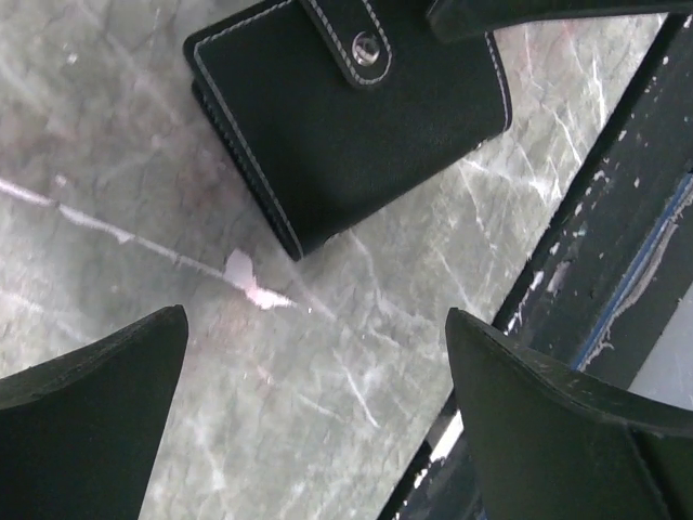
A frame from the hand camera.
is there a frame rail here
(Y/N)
Y.
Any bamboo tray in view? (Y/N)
N.
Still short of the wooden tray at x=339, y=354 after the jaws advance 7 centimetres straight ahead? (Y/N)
There isn't a wooden tray in this view.
